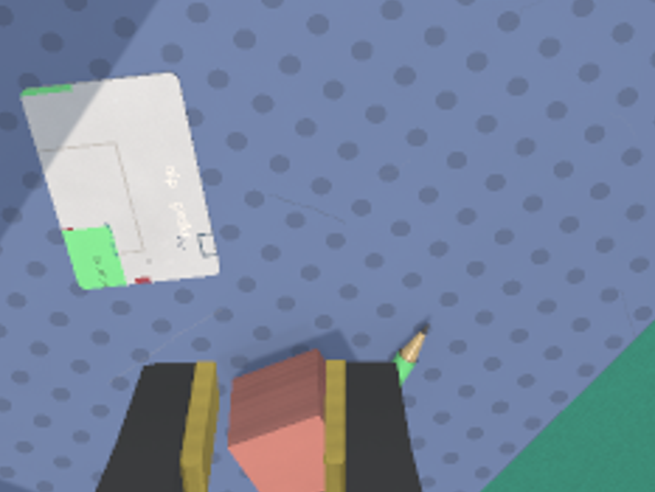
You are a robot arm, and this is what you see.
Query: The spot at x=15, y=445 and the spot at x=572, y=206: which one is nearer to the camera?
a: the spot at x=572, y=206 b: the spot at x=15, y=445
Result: a
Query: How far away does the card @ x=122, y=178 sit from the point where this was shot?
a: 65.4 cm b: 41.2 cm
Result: b
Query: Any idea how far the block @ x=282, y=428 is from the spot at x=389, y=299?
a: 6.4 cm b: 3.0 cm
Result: a
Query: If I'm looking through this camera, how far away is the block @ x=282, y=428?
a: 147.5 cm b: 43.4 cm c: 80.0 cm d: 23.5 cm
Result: b
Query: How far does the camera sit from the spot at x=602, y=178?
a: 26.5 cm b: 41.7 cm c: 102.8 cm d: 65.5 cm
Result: b
